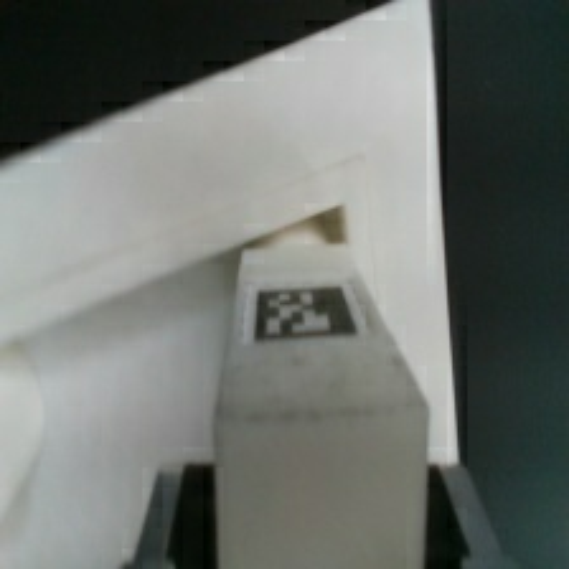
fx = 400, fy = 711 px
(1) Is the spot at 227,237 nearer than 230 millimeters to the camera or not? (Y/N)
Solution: Y
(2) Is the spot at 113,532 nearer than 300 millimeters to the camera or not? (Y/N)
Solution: Y
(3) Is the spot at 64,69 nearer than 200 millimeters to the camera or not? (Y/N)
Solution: Y
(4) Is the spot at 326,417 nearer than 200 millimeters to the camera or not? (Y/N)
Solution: Y
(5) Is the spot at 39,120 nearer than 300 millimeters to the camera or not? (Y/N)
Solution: Y
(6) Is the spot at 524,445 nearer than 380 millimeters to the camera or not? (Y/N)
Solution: Y
